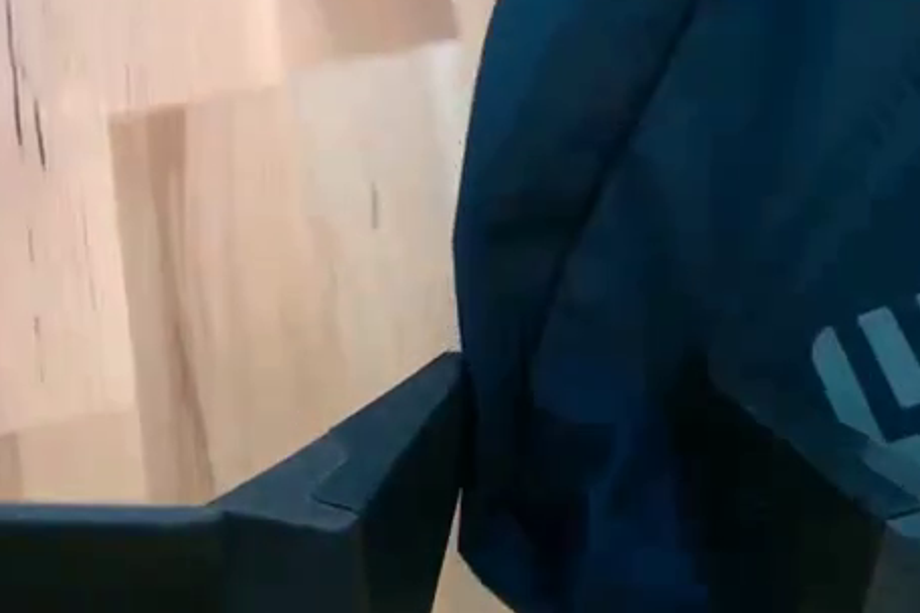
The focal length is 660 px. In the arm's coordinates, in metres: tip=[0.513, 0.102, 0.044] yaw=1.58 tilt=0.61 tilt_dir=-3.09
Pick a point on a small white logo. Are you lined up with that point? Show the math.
Small white logo: at (918, 381)
Where the gripper would land if lowered straight down: (580, 390)
Error right in the picture ~ 0.058 m
Error up in the picture ~ 0.001 m
Picture right, in the arm's axes = (cos(yaw), sin(yaw)) = (cos(1.58), sin(1.58)) = (-0.009, 1.000)
Picture up, in the arm's axes = (-sin(yaw), cos(yaw)) = (-1.000, -0.009)
Move = error right * picture right + error up * picture up = 0.058 * (-0.009, 1.000) + 0.001 * (-1.000, -0.009) = (-0.002, 0.058) m
Goal = tip + move = (0.513, 0.102) + (-0.002, 0.058) = (0.511, 0.160) m
Length of the move = sqrt((-0.002)**2 + 0.058**2) = 0.058 m
Lined up (within 0.02 m)? 0.058 >= 0.02, so no
